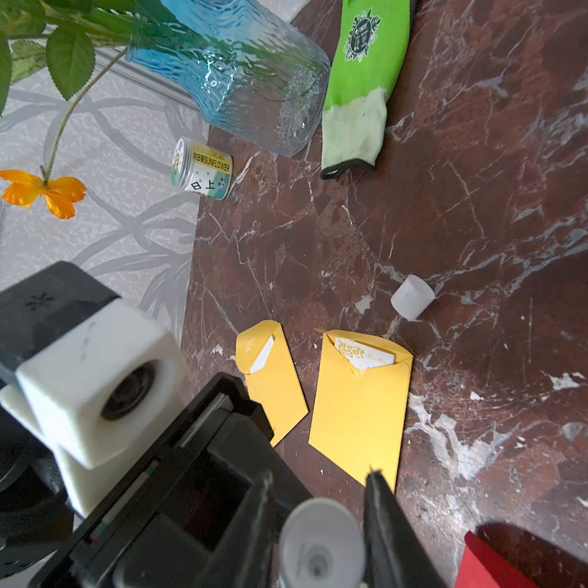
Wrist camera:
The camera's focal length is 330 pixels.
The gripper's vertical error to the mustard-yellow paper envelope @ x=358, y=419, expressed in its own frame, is 132 mm down.
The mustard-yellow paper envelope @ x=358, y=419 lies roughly 204 mm from the fingertips.
